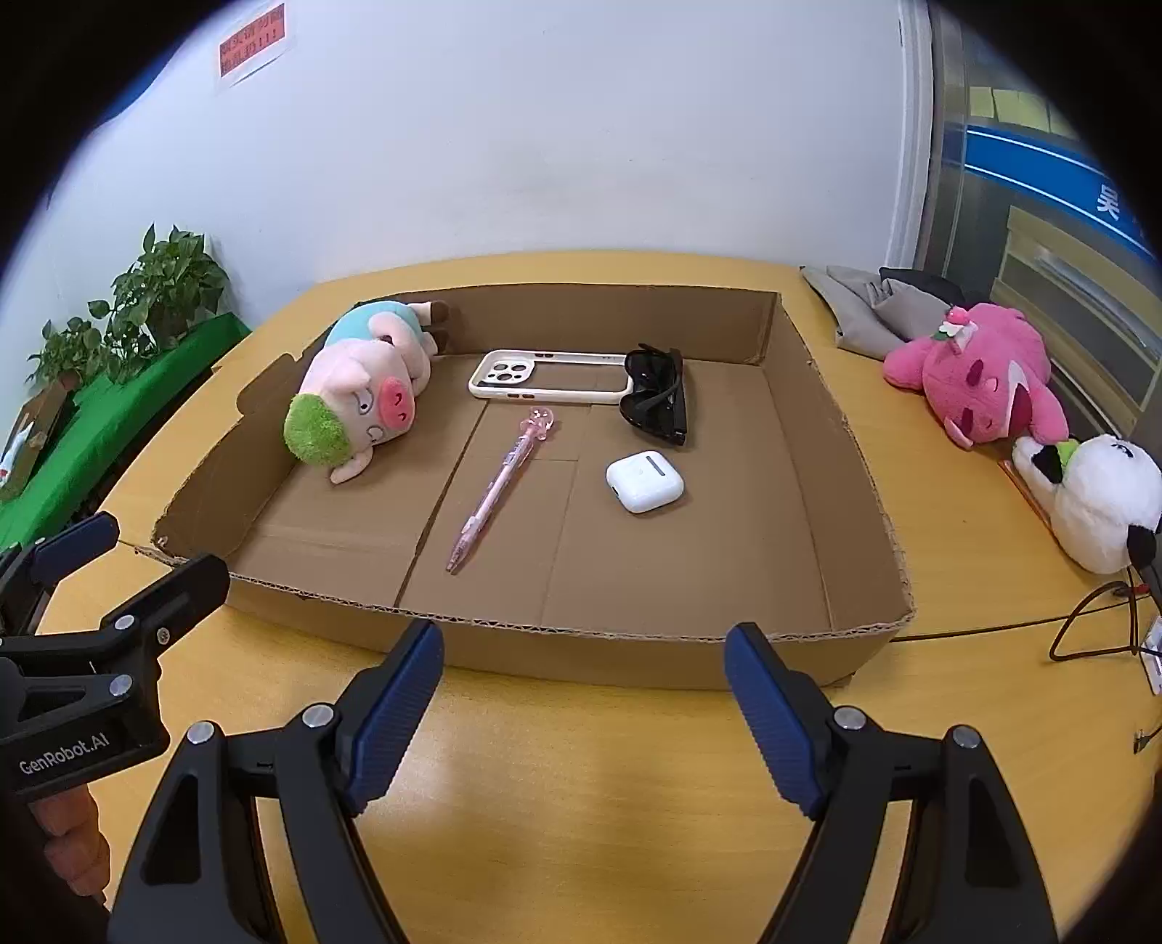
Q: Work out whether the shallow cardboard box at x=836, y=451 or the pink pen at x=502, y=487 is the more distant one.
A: The pink pen
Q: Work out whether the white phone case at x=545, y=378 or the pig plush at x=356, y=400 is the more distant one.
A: The white phone case
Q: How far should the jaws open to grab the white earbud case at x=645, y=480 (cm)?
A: 4.4 cm
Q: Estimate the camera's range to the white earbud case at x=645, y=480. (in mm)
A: 286 mm
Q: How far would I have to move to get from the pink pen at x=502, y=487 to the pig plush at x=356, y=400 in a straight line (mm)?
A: 129 mm
